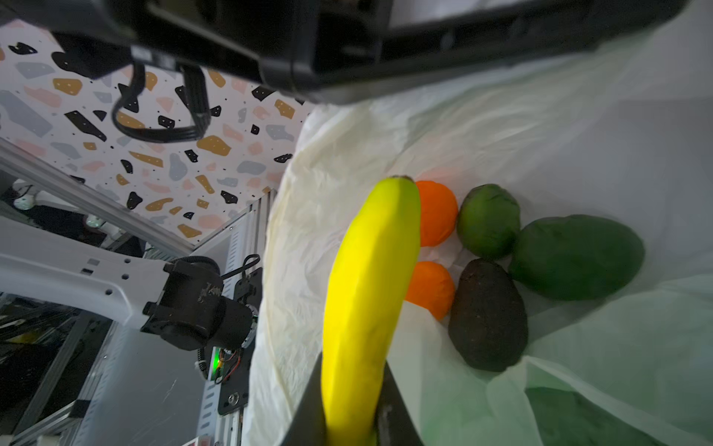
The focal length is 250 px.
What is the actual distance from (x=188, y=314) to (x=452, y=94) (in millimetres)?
343

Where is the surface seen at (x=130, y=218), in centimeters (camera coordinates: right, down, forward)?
(-50.5, -0.3, 57.0)

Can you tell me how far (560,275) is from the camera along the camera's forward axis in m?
0.193

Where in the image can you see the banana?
(370,278)

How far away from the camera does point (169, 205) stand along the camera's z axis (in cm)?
58.4

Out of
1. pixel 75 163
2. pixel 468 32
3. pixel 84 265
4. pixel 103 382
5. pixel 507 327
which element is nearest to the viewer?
pixel 468 32

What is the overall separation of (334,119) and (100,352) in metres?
0.911

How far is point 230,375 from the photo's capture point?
35.6 centimetres

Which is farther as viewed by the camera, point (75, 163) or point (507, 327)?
point (75, 163)

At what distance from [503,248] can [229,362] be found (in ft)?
1.276

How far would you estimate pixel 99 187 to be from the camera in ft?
1.723

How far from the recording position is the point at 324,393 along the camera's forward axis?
6.0 cm

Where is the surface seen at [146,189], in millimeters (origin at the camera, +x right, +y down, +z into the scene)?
(-450, -63, 549)

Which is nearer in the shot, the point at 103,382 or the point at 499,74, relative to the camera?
the point at 499,74

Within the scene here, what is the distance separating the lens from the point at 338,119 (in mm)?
72

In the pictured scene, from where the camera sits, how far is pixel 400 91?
6.6 centimetres

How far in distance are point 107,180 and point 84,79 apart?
192 mm

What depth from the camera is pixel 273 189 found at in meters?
0.607
